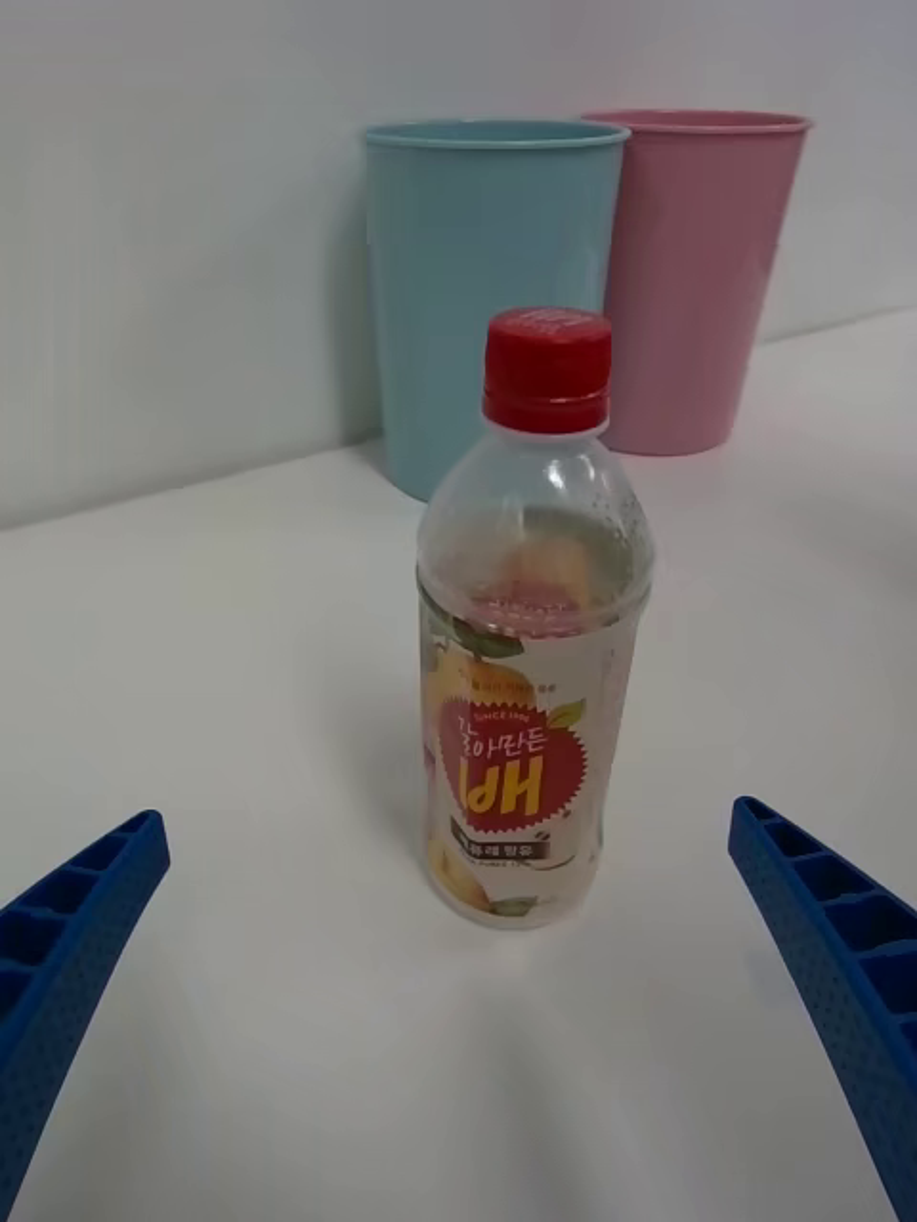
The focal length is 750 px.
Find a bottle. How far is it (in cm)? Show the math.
Location: (533, 621)
Endpoints: (421, 618), (639, 618)
Size in pixels = 639 - 421 = 218 px
Physical size: about 6.1 cm
Depth = focal length * physical size / size in pixels = 750 * 6.1 / 218 = 21.0 cm
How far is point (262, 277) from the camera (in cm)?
51.3
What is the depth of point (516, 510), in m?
0.187
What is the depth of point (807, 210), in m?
0.734
